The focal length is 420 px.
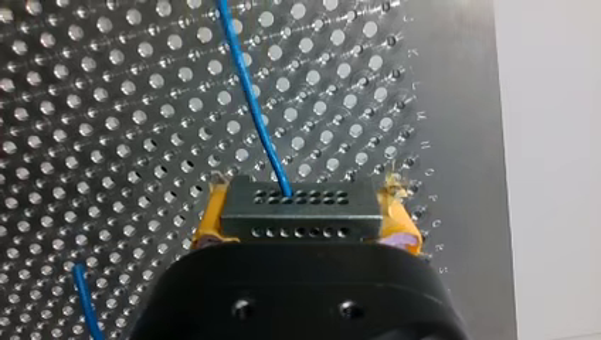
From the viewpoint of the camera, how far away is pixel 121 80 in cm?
28.0

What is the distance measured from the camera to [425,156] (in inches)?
11.30

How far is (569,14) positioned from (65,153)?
347mm

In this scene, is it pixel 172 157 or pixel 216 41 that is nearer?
pixel 216 41

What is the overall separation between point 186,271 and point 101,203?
265 mm

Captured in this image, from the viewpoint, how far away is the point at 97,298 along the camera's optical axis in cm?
34.9

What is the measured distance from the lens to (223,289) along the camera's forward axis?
0.252ft

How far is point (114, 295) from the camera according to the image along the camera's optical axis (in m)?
0.346

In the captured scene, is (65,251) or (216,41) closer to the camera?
(216,41)

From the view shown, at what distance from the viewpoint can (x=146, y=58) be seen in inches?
10.79

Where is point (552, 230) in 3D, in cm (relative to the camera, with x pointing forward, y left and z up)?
(32.1, -19.1, -4.2)

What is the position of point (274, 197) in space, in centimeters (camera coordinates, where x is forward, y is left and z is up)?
(12.2, 0.7, -0.6)

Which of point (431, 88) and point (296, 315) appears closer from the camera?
point (296, 315)

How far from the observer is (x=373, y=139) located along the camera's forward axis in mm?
286

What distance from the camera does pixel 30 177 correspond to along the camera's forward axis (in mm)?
311

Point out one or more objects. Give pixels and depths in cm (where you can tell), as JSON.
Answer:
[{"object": "dark rectangular connector", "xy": [298, 206], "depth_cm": 11.7}, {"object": "thin blue cable", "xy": [254, 106]}]

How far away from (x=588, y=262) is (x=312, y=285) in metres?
0.342

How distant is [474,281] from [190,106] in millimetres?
242
